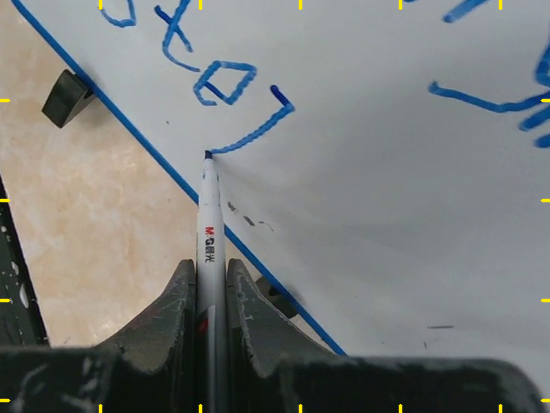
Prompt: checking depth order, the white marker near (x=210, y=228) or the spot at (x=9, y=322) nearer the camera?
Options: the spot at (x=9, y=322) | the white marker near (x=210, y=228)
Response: the white marker near (x=210, y=228)

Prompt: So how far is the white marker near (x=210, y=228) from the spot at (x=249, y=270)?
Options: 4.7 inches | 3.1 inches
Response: 3.1 inches

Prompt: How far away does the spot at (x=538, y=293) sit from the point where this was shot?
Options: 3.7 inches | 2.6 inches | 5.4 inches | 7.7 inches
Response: 5.4 inches

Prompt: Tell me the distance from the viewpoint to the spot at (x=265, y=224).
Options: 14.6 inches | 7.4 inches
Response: 7.4 inches

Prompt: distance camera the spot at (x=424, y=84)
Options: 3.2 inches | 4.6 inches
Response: 4.6 inches

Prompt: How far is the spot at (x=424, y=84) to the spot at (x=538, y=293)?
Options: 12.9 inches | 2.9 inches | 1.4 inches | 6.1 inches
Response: 2.9 inches

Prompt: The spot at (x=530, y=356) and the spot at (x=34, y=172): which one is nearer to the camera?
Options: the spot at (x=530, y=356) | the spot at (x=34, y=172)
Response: the spot at (x=530, y=356)

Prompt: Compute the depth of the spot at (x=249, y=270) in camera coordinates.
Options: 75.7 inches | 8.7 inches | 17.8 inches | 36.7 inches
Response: 8.7 inches

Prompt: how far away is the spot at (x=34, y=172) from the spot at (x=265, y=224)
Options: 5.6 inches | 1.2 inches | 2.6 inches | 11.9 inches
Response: 5.6 inches

